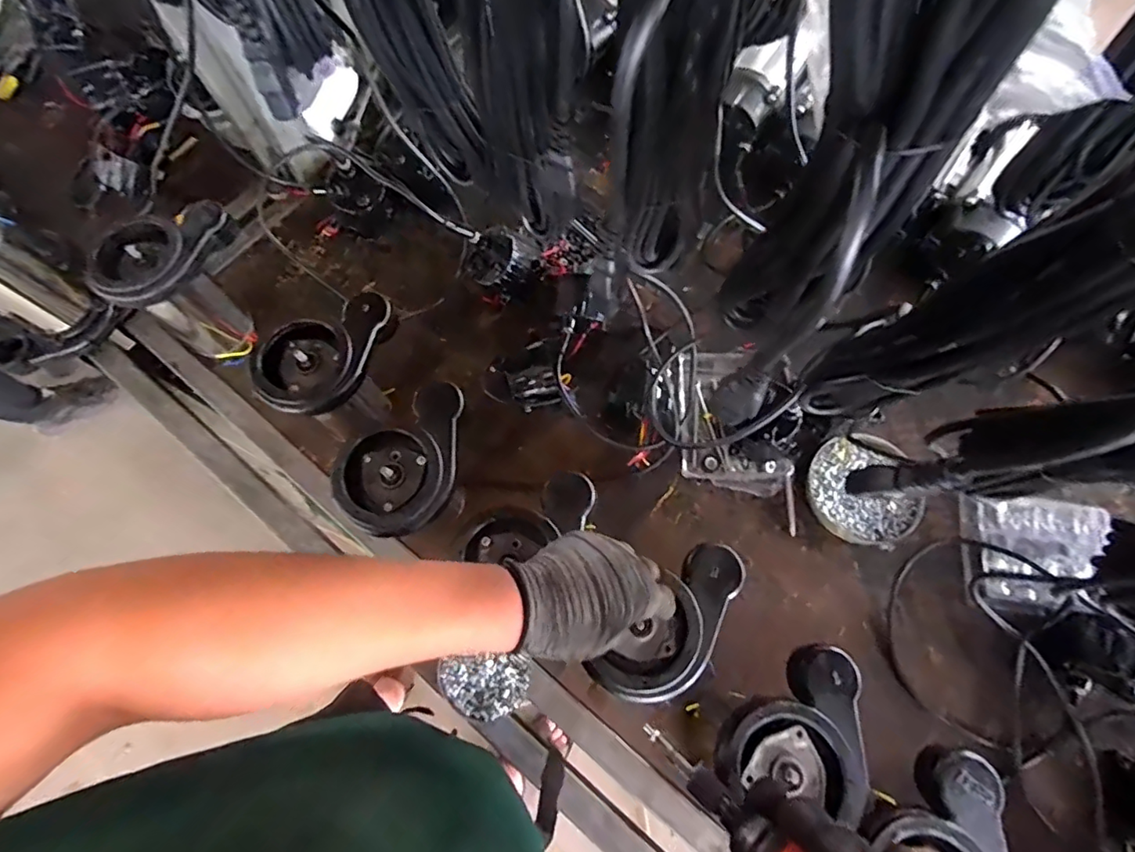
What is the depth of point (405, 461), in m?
0.549
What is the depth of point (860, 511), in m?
0.696
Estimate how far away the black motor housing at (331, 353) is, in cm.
62.5
